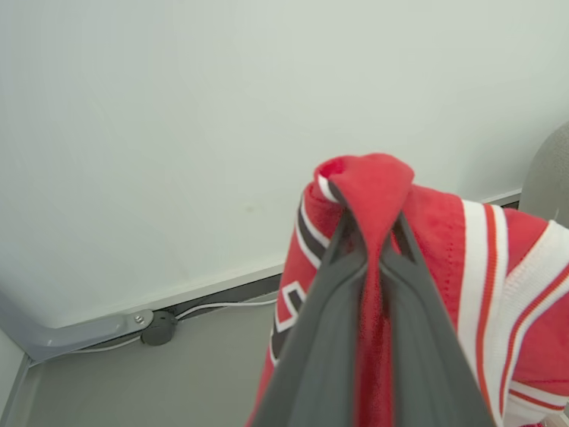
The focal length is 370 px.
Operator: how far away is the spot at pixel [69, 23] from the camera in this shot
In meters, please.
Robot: 0.436 m
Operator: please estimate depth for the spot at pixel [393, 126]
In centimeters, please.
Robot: 58.5 cm
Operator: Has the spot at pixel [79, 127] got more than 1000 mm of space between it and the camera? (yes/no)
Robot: No
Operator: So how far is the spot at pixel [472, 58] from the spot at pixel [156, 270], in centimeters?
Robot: 62.3 cm
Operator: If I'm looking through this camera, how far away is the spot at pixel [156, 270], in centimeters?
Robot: 65.8 cm
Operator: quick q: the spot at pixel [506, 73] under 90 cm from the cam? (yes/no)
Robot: Yes
